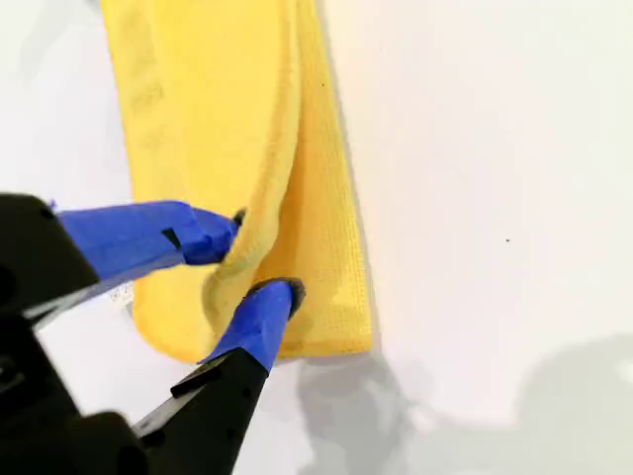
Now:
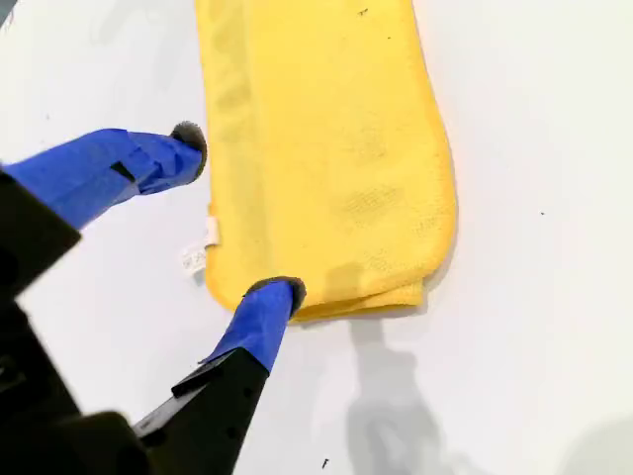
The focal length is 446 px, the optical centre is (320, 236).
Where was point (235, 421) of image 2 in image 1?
on the gripper
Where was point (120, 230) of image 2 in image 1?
hidden
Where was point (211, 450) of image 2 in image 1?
on the gripper
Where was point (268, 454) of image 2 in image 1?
out of view
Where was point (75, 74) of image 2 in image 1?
out of view
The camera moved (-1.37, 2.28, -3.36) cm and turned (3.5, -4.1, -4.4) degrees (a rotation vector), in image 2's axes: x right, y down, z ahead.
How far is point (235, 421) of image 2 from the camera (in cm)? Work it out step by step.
In image 1: it moves with the camera, so can't triangulate
Estimated depth ≈ 8.9 cm
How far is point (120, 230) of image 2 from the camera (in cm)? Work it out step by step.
In image 1: hidden, so can't triangulate
Estimated depth ≈ 36.5 cm
